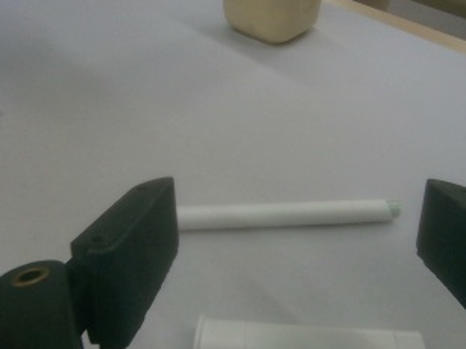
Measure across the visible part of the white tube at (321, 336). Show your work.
Real span ~ 8.7 cm
Opposite edges: (196, 336), (421, 336)
Span in pixels = 421 - 196 = 225 px
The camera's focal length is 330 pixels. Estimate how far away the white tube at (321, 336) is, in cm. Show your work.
Depth = focal length * real span / span in pixels = 330 * 8.7 / 225 = 12.8 cm
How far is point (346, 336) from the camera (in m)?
0.127
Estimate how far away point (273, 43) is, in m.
0.335
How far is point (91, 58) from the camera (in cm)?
29.3
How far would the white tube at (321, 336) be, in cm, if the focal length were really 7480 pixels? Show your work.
Depth = focal length * real span / span in pixels = 7480 * 8.7 / 225 = 289.2 cm
